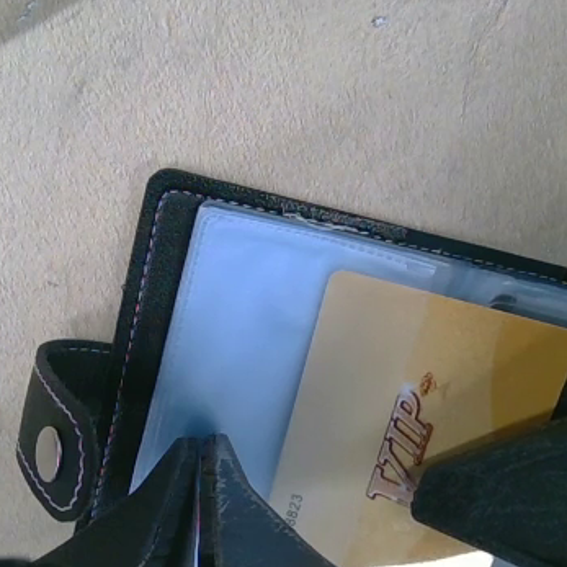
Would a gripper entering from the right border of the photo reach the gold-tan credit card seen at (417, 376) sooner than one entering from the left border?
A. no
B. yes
B
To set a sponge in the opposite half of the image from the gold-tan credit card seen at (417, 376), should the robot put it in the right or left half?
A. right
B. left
B
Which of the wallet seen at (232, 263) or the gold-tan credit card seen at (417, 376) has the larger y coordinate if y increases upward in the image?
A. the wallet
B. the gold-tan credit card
A
